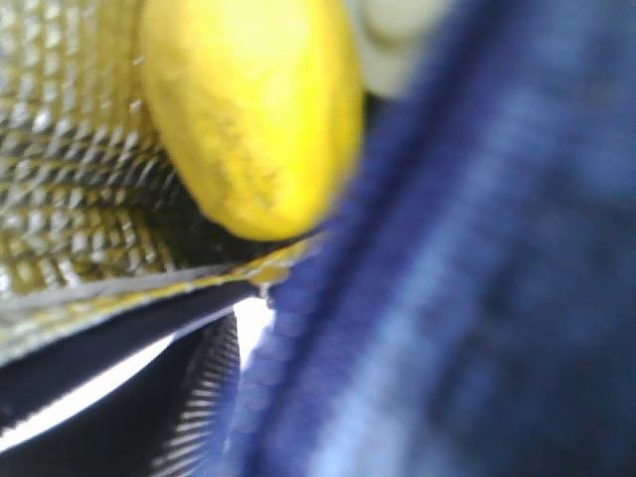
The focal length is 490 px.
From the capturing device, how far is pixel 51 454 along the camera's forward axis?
0.196ft

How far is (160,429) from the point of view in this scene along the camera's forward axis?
0.072 metres

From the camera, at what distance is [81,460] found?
0.058 meters
